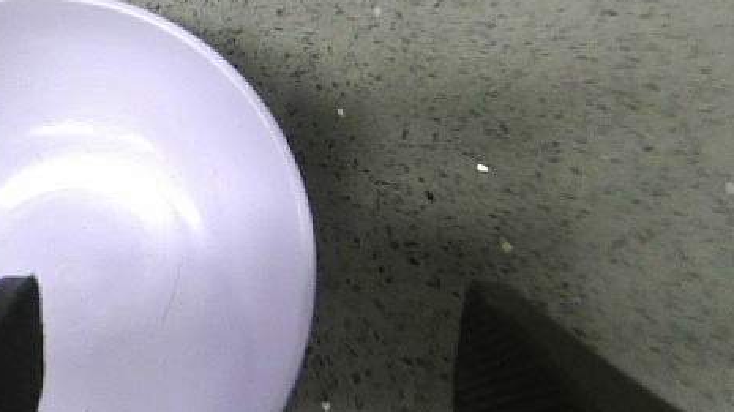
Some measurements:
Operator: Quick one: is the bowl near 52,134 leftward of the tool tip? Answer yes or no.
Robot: yes
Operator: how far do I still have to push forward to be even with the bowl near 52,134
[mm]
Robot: 111 millimeters
